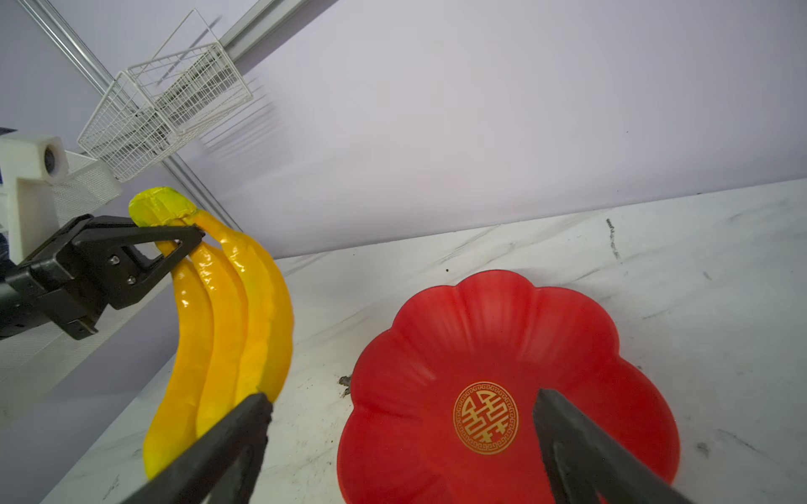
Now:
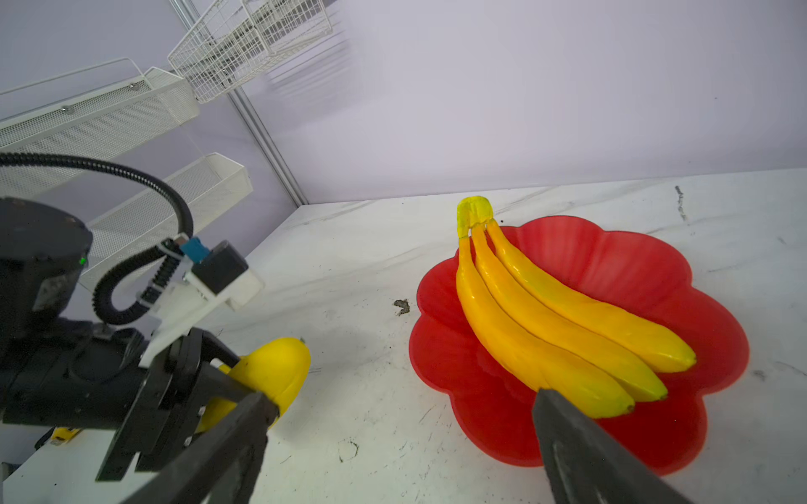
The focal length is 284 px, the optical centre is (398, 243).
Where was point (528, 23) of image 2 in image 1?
[440, 77]
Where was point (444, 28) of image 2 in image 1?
[363, 85]
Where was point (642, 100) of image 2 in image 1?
[562, 139]
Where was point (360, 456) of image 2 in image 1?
out of view
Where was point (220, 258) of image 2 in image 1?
moved
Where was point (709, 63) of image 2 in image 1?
[614, 101]
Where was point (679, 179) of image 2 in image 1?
[609, 211]
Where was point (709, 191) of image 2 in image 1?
[637, 223]
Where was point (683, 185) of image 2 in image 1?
[613, 217]
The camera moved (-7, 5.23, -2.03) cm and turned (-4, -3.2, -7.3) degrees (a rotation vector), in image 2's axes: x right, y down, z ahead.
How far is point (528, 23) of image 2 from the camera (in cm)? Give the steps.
In image 1: (440, 77)
Lens distortion: small, but non-square pixels can throw off triangulation
Depth by eye ≈ 38.2 cm
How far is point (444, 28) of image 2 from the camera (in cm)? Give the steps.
In image 1: (363, 85)
Lens distortion: small, but non-square pixels can throw off triangulation
Depth by eye ≈ 43.1 cm
